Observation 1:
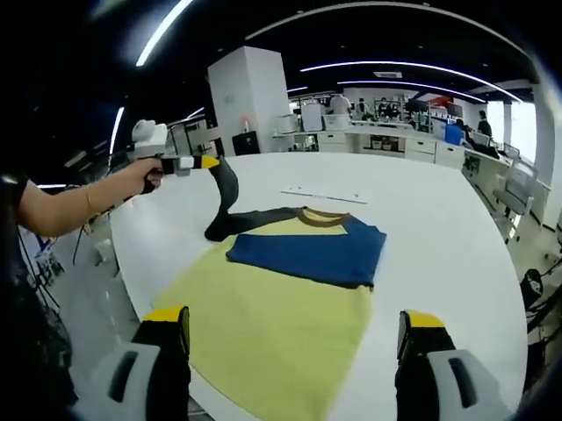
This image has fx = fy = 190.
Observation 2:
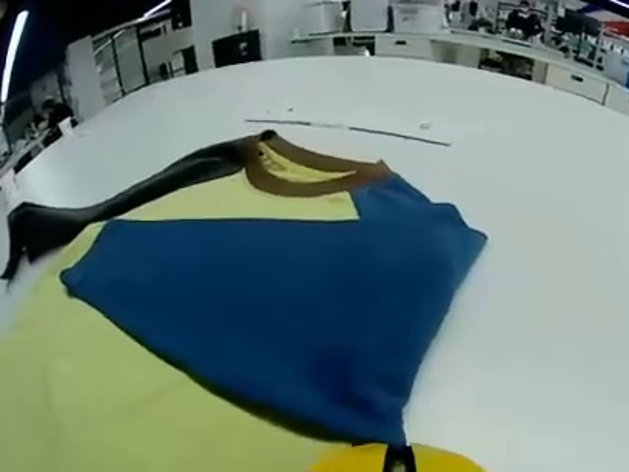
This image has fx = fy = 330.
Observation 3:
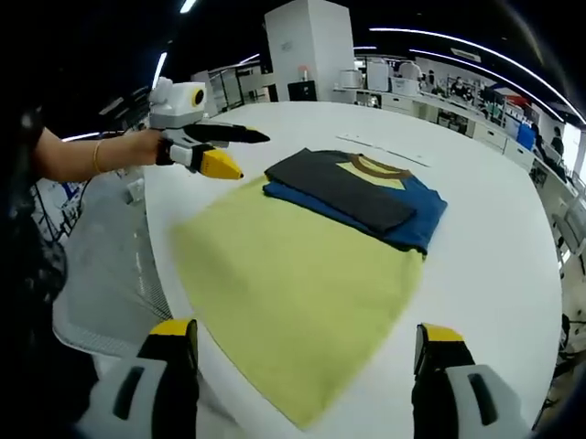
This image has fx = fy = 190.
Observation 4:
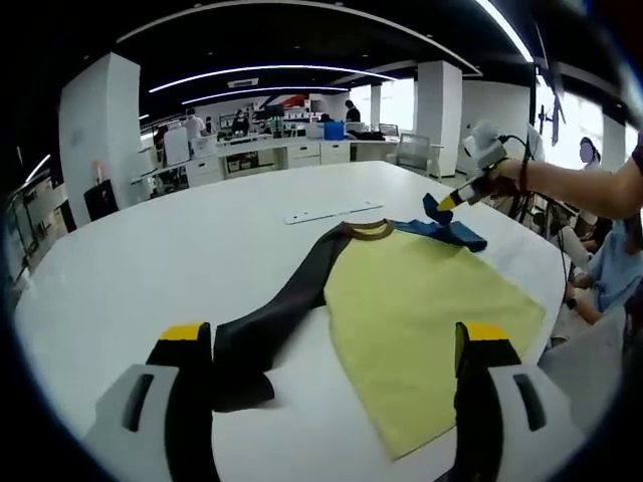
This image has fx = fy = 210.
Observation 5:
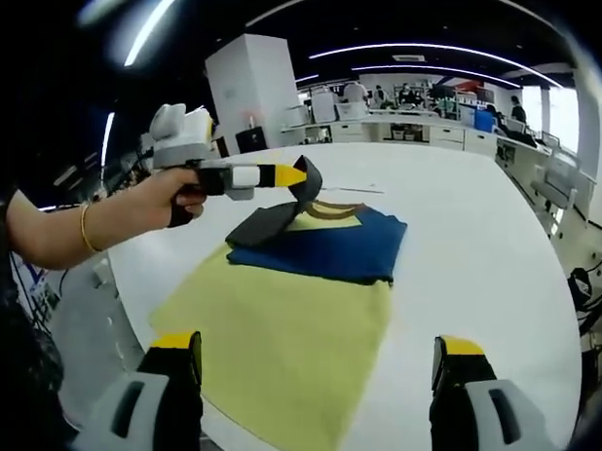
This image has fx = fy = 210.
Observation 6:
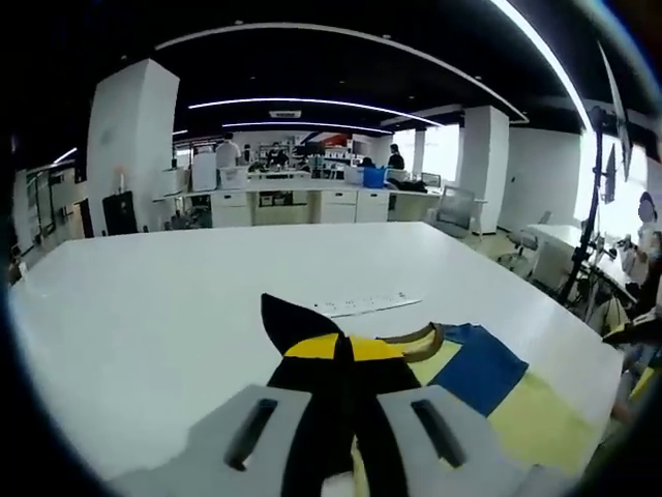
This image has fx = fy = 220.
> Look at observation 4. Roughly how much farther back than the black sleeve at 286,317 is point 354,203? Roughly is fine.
Taking the black sleeve at 286,317 as the reference, point 354,203 is farther away by 15 inches.
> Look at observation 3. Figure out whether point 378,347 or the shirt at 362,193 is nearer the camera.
Of the shirt at 362,193 and point 378,347, the camera is closer to point 378,347.
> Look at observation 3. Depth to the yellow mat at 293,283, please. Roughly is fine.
In camera coordinates, the yellow mat at 293,283 has a depth of 9 inches.
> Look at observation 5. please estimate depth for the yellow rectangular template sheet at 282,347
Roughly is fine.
The camera sees the yellow rectangular template sheet at 282,347 at a depth of 8 inches.
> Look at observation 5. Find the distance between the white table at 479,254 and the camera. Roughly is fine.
From where the picture was taken, the white table at 479,254 is about 10 inches away.
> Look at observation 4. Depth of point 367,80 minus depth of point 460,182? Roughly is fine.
The range offset of point 367,80 beyond point 460,182 is 62 inches.
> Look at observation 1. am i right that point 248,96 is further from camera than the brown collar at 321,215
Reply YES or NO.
YES
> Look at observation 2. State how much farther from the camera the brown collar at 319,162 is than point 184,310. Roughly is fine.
The brown collar at 319,162 is farther from the camera than point 184,310 by 5 inches.
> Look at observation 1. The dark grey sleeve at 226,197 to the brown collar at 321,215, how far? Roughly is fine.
As the crow flies, the dark grey sleeve at 226,197 to the brown collar at 321,215 is 9 inches.
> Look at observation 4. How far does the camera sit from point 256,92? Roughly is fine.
Point 256,92 appears at a camera distance of 201 inches.
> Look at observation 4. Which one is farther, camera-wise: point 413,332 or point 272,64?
Between point 413,332 and point 272,64, the one lying at greater depth is point 272,64.
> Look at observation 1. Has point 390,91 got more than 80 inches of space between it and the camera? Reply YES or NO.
YES
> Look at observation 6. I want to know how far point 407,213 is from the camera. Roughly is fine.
Point 407,213 lies at roughly 135 inches from the camera.
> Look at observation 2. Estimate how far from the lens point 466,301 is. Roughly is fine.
The camera sees point 466,301 at a depth of 6 inches.
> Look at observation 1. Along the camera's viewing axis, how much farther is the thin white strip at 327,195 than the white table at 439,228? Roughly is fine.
The depth of the thin white strip at 327,195 minus the depth of the white table at 439,228 comes out to 9 inches.
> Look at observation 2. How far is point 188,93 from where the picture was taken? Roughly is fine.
From the lens, point 188,93 is about 32 inches away.
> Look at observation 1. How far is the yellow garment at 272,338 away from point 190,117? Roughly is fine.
A string stretched from the yellow garment at 272,338 to point 190,117 would measure 252 inches.
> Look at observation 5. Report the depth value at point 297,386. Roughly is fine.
The distance from the camera to point 297,386 comes out to 7 inches.
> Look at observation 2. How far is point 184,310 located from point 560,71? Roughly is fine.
The vector from point 184,310 to point 560,71 has a length of 87 inches.
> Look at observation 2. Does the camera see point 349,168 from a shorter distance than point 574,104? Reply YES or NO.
YES
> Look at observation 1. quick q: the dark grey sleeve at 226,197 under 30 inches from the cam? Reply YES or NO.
YES
